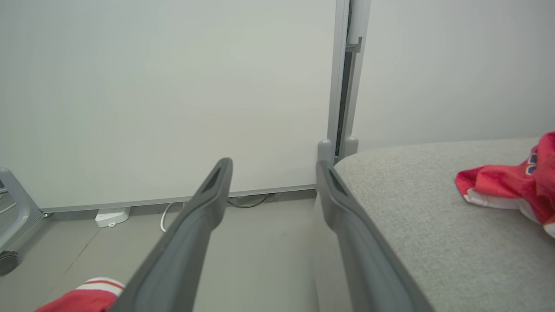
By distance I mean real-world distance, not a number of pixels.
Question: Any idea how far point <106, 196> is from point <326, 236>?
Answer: About 68.6 centimeters

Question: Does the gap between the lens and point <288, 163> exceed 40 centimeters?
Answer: Yes

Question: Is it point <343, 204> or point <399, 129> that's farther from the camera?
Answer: Point <399, 129>

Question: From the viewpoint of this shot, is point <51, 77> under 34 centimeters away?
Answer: No

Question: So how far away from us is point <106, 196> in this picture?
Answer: About 63.8 centimeters

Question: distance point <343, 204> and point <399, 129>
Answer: About 63.8 centimeters

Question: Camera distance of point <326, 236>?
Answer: About 29.8 centimeters

